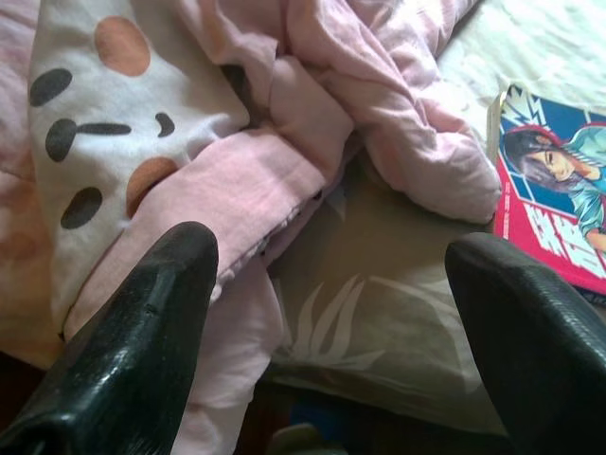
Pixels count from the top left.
From where the picture was taken, the spot at pixel (205, 149) is about 17.5 centimeters away.
The depth gap between the spot at pixel (185, 372) and the farther spot at pixel (332, 203) is 16.9 centimeters.
Between the spot at pixel (487, 382) and the spot at pixel (381, 307), the one closer to the camera is the spot at pixel (487, 382).
In camera coordinates, the spot at pixel (154, 370) has a depth of 6.1 centimeters.
The z-distance from the camera to the spot at pixel (498, 145) is 27.1 centimeters.
